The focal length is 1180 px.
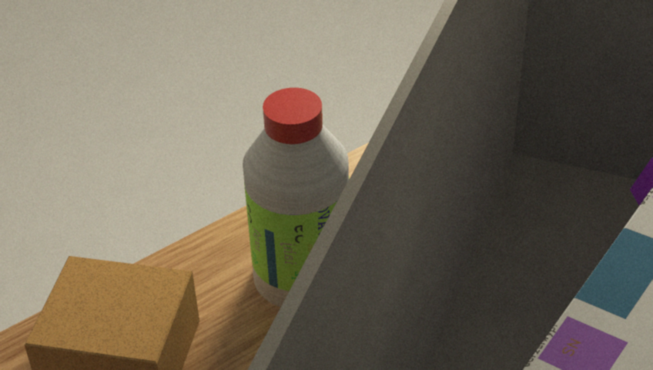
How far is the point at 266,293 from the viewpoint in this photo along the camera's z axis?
65.6 centimetres

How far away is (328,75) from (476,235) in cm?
118.7

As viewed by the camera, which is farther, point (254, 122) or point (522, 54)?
point (254, 122)

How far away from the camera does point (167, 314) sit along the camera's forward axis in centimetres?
59.9

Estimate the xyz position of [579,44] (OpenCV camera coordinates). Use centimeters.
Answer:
(14.5, -8.0, 67.5)

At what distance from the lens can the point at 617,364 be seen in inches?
16.23

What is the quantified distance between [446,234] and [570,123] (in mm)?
173

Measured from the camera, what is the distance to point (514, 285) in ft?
2.16

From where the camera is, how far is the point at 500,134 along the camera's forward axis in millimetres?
676

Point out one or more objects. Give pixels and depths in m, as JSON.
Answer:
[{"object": "box", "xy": [115, 318], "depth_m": 0.598}]

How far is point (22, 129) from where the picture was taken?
69.23 inches

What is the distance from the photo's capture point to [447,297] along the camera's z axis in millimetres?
622

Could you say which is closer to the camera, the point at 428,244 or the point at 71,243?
the point at 428,244

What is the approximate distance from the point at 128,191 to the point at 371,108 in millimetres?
388

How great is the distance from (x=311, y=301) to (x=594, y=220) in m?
0.36

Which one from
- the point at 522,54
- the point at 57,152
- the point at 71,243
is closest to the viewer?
the point at 522,54

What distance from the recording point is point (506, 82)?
655mm

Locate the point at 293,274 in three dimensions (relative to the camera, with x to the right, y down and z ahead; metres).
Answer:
(-0.018, 0.048, 0.635)
